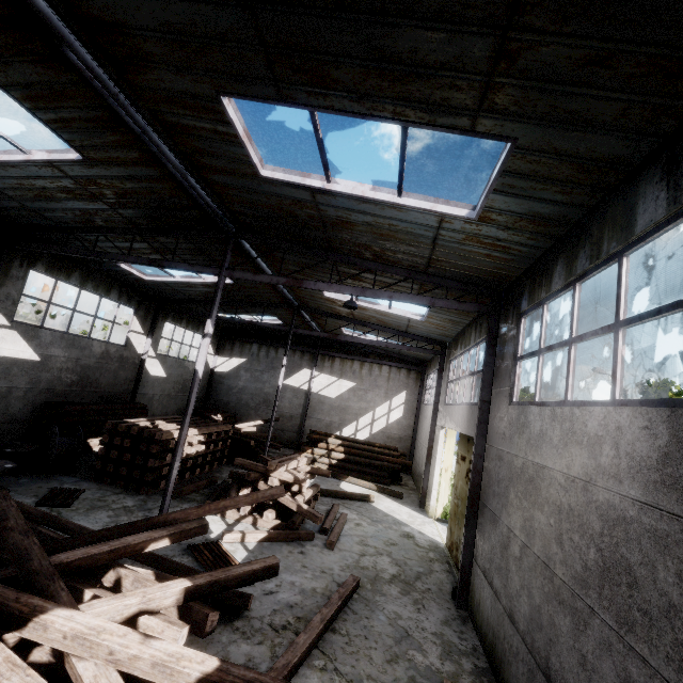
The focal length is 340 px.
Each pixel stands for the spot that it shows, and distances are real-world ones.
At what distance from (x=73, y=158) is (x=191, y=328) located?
16124 millimetres

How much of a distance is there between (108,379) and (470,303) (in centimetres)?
1696

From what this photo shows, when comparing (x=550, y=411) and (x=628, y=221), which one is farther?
(x=550, y=411)

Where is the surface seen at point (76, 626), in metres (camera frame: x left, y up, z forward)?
(2.84, -3.05, 3.65)

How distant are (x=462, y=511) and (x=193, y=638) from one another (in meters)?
7.76

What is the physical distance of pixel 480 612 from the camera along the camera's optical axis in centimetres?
714

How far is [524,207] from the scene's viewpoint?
227 inches

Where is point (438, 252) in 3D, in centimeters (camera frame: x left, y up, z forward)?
(-231, 213, 818)

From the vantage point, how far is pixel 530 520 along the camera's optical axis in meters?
5.64

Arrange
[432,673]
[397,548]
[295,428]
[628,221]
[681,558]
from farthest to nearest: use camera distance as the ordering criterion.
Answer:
[295,428], [397,548], [432,673], [628,221], [681,558]

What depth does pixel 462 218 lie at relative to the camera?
6.57m

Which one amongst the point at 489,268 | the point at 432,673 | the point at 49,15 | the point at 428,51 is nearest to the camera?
the point at 428,51

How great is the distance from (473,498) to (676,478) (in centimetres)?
591

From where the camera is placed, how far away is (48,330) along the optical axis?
13484 mm

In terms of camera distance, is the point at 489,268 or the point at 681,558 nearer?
the point at 681,558

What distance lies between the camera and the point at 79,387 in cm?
1527

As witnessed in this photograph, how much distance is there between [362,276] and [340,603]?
8.71 meters

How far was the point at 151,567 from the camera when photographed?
22.4 ft

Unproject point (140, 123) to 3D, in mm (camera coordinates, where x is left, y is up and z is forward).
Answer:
(3778, 4099, 6414)

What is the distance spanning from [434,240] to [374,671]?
322 inches

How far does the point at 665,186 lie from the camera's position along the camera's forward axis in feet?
12.5

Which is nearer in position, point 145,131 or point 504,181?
point 504,181

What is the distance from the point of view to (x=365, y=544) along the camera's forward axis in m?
10.6
